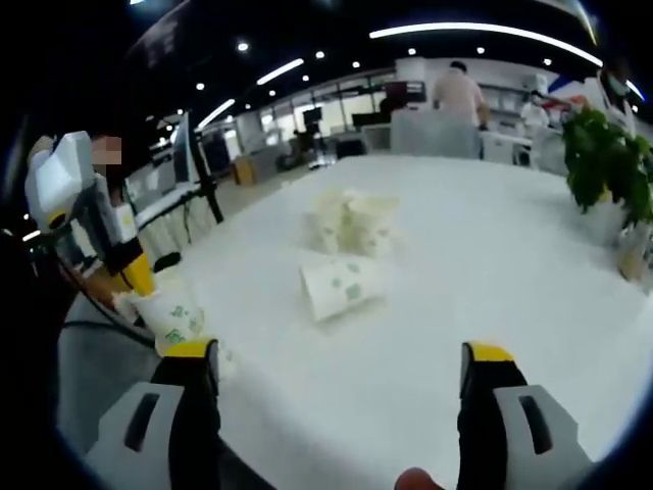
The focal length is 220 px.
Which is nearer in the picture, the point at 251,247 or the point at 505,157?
the point at 251,247

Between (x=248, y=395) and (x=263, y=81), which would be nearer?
(x=248, y=395)

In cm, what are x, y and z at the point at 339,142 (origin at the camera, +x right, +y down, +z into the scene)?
(6.5, -223.6, 419.4)

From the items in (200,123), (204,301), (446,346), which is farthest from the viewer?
(200,123)

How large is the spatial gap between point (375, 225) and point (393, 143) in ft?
3.078

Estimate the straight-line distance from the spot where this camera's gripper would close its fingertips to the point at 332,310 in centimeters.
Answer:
10.7

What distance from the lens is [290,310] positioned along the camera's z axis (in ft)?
0.917

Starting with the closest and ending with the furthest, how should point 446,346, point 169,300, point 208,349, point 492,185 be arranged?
point 208,349
point 169,300
point 446,346
point 492,185

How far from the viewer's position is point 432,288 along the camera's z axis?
263 millimetres

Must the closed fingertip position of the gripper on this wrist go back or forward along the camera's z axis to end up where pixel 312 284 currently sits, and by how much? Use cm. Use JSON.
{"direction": "forward", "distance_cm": 9.3}

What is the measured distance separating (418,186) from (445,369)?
1.783 feet

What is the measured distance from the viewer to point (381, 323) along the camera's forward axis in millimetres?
236

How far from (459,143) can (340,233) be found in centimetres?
92.7

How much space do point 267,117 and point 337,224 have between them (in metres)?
6.130

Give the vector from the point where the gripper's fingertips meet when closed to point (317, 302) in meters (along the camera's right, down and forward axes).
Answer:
(-0.030, 0.002, 0.094)

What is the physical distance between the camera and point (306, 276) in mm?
223

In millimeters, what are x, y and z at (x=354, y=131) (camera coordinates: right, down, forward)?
(398, -2541, 4207)

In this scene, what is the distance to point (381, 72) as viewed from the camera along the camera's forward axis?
3.828 metres

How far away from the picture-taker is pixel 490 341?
6.86 inches

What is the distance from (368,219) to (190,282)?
15.15 inches

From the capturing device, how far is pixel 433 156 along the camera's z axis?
0.956 m

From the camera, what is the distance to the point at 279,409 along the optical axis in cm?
16.2

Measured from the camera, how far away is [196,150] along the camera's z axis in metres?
0.609

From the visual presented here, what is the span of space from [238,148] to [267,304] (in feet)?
19.815

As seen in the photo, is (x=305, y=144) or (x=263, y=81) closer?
(x=263, y=81)

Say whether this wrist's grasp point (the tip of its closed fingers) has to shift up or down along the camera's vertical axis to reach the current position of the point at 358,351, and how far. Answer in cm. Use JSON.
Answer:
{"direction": "down", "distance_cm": 5.4}

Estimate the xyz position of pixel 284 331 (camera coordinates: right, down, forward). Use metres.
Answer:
(-0.065, 0.103, 0.250)
